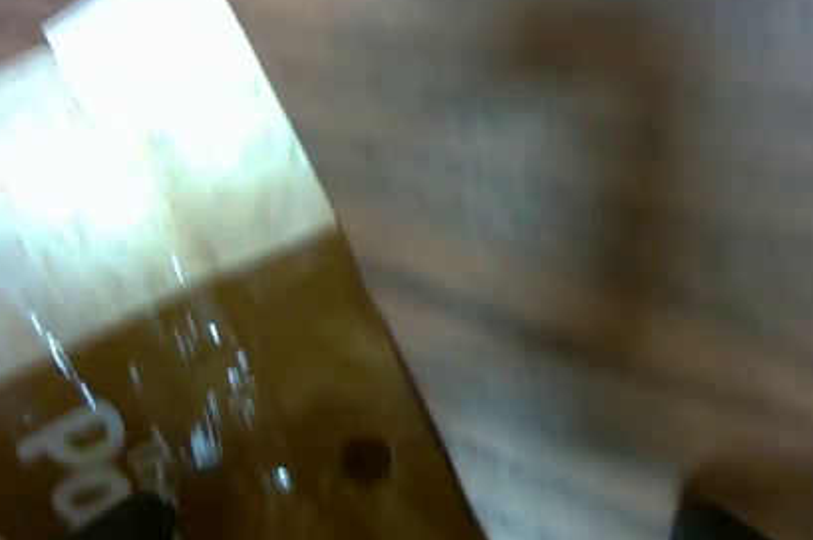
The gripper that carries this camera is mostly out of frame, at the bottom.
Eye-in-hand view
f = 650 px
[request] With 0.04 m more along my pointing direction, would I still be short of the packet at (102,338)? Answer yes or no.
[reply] no
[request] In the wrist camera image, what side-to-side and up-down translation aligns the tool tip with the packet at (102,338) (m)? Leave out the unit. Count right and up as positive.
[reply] -0.056, +0.020
